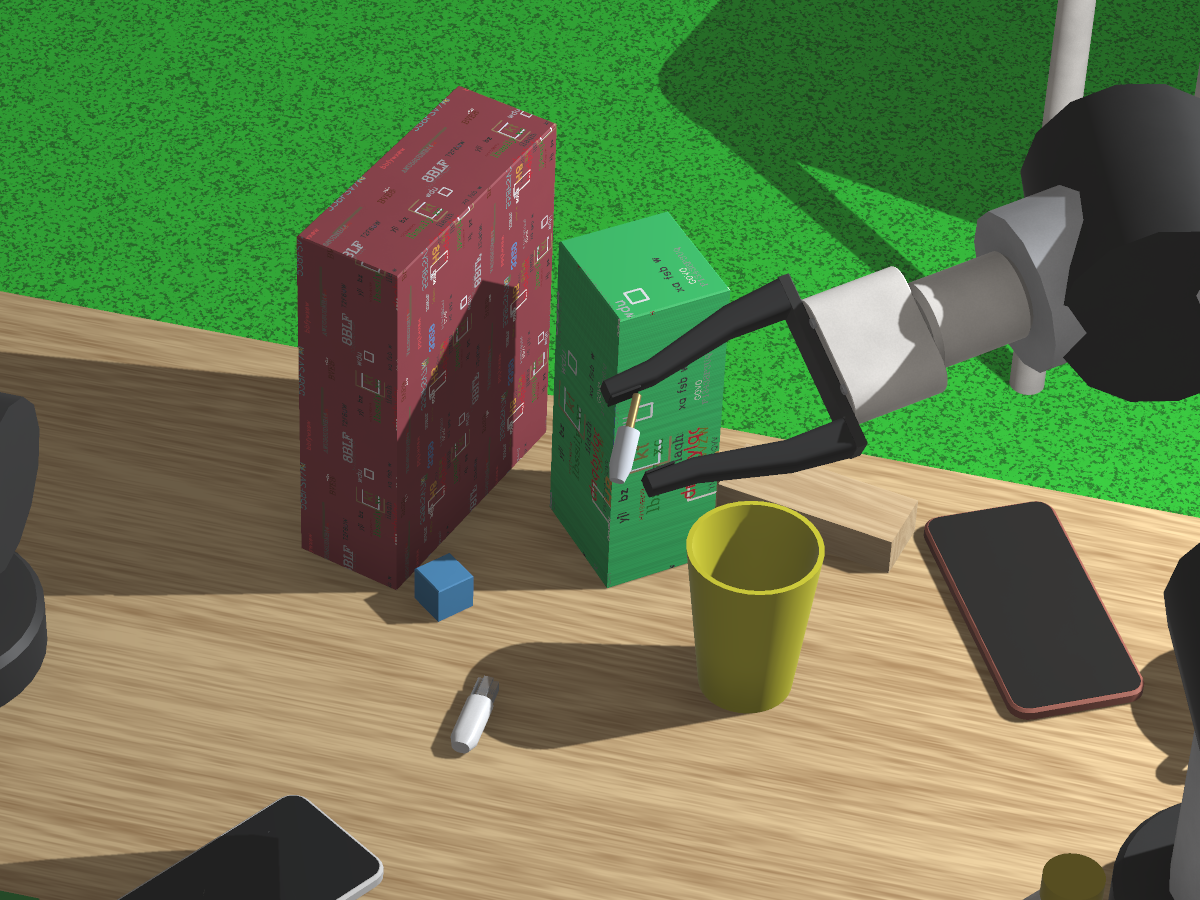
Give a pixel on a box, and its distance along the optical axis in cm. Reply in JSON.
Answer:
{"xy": [678, 419], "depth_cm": 230.5}

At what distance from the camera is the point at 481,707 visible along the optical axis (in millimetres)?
2276

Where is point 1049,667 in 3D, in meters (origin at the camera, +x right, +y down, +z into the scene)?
(0.243, 0.117, 2.318)

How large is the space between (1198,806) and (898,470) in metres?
0.400

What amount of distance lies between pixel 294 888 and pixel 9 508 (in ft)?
0.817

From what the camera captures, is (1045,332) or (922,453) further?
(922,453)

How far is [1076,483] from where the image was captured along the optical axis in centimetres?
336.9

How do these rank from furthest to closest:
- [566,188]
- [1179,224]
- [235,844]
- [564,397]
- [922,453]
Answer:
[566,188]
[922,453]
[564,397]
[235,844]
[1179,224]

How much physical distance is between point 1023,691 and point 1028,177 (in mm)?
383

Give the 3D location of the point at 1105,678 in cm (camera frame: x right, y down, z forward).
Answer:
(27.2, 12.3, 231.3)

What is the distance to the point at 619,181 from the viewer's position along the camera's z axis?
363.9 centimetres

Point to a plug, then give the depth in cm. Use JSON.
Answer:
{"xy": [625, 445], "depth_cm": 192.6}

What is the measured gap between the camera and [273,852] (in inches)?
86.49

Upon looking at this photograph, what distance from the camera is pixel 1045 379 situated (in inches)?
136.34

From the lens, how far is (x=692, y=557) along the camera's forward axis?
2243mm

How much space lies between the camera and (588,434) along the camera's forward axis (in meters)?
2.325

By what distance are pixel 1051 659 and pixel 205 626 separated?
1.505ft

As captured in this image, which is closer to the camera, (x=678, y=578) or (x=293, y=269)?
(x=678, y=578)

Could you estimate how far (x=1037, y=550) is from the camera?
2.388 metres
